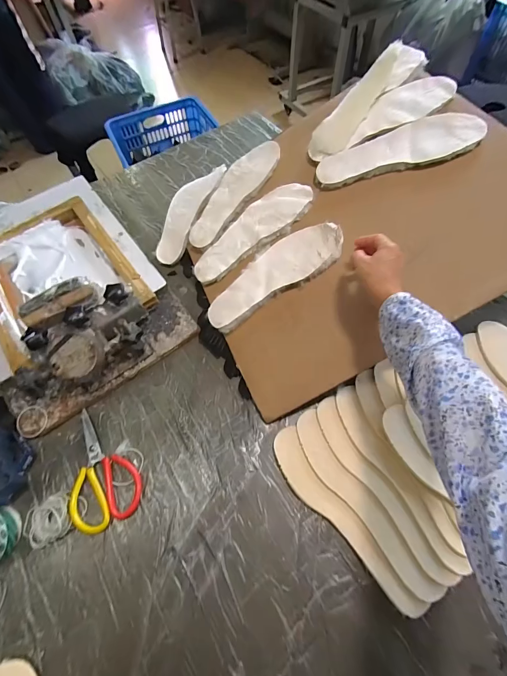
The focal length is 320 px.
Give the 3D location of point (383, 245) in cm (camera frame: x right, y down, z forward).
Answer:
(18.7, -13.3, 45.5)

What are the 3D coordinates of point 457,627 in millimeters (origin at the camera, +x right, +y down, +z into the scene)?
(253, 359, 393)

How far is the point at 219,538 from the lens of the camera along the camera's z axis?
0.459 metres

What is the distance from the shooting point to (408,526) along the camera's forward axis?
0.435 m

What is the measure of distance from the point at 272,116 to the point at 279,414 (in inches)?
90.81

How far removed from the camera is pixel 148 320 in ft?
2.051

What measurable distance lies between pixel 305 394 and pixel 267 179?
1.477 feet

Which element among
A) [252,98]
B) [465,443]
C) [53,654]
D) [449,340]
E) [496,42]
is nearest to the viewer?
[465,443]

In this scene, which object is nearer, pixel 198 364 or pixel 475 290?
pixel 475 290

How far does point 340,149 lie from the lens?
619mm

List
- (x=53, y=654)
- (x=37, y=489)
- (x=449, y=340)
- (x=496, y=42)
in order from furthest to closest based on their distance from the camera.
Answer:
(x=496, y=42) > (x=37, y=489) > (x=53, y=654) > (x=449, y=340)

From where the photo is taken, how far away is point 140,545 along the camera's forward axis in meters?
0.461

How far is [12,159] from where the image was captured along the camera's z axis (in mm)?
2122

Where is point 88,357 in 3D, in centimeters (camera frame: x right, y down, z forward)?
(-17.6, 2.1, 33.9)

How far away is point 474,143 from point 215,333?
0.550 m

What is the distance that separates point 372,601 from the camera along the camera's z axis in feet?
1.366

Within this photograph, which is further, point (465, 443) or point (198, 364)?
point (198, 364)

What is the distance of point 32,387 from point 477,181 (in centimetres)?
70.7

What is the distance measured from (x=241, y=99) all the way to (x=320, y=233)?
232.3cm

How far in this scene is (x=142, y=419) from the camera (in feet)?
1.809

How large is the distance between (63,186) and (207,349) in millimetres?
611

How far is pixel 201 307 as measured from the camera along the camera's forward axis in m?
0.642

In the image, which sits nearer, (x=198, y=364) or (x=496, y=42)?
(x=198, y=364)
